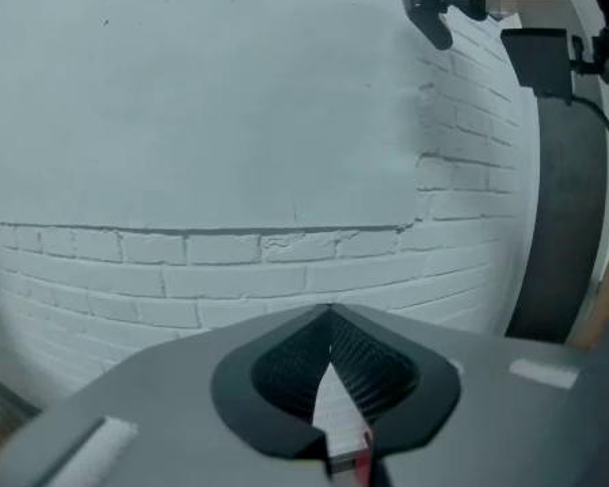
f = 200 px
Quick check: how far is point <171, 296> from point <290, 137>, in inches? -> The direct distance between point <171, 296> and point <290, 137> works out to 12.7 in.
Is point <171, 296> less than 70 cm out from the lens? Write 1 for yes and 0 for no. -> 1
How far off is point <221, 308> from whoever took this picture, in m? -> The z-distance from the camera to point <221, 308> is 0.343 m.
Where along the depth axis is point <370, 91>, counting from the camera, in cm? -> The range from the camera to point <370, 91> is 25.5 cm.
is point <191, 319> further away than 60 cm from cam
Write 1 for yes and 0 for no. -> 0
